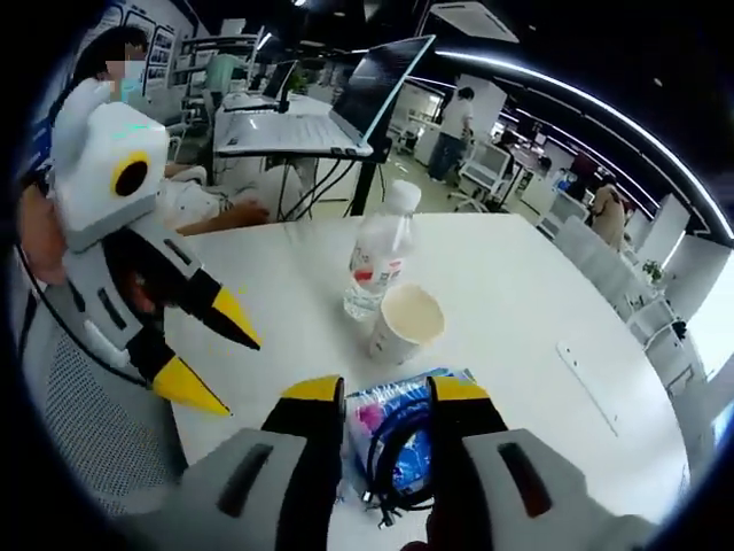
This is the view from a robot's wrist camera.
If depth is the z coordinate along the optical axis, pointing away from the lens, is the depth of the laptop at (337,132) lower than that of the bottle at (385,238)?
1. no 2. yes
1.
Starting at the camera, which would the arm touch after the longer straight move, the paper cup at (408,324) or the laptop at (337,132)?
1. the laptop 2. the paper cup
1.
